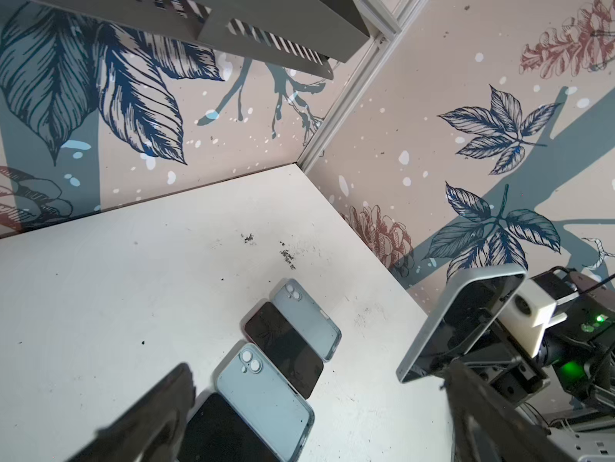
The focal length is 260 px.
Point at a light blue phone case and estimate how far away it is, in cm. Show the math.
Position in the image: (252, 385)
Edge pixels: (230, 360), (304, 443)
Size in the image = sqrt((304 - 230)^2 + (443 - 360)^2) = 111 px
Real size: about 15.2 cm
Depth = focal length * real size / size in the image = 260 * 15.2 / 111 = 35.6 cm
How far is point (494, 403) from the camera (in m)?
0.072
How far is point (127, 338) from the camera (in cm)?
32.3
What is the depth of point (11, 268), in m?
0.299
